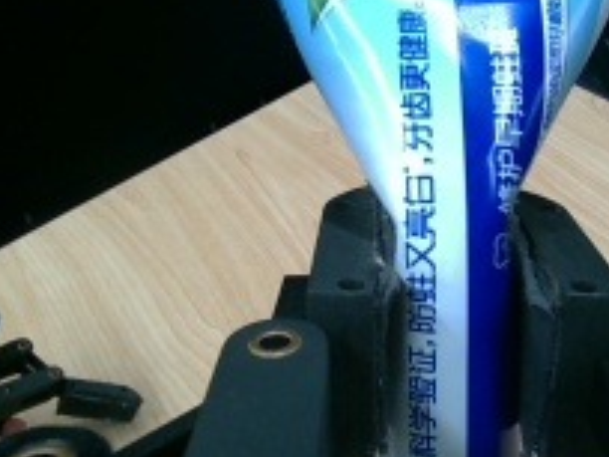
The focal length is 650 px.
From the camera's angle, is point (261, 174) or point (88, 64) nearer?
point (261, 174)

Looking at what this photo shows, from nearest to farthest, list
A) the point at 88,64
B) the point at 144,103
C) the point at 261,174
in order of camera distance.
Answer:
1. the point at 261,174
2. the point at 88,64
3. the point at 144,103

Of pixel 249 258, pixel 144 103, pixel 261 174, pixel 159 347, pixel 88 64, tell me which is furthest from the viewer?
pixel 144 103

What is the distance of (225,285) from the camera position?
42.5 centimetres

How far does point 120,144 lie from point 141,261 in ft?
0.90

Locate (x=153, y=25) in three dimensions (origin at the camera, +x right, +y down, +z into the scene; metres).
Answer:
(-0.146, -0.200, 0.658)

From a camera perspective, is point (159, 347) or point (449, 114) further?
point (159, 347)

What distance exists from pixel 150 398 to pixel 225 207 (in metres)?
0.15

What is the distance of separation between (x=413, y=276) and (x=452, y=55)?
0.03 meters

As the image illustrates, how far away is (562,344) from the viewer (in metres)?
0.07

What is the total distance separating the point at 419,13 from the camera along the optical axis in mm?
71

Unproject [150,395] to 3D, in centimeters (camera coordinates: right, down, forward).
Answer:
(-8.6, 9.5, 38.2)

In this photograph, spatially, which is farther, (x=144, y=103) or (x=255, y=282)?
(x=144, y=103)

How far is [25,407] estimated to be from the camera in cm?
34.2

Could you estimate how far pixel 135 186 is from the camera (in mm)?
515

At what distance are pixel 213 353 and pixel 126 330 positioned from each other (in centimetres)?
6.4

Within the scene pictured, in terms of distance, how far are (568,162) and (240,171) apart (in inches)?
9.42

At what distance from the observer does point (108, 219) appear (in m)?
0.50

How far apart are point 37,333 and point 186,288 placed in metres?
0.10

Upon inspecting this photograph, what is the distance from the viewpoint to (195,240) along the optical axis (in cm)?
46.0

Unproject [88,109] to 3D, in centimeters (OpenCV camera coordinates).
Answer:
(-20.8, -11.7, 66.2)

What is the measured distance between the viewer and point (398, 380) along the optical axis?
83 millimetres

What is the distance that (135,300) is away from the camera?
1.424 feet
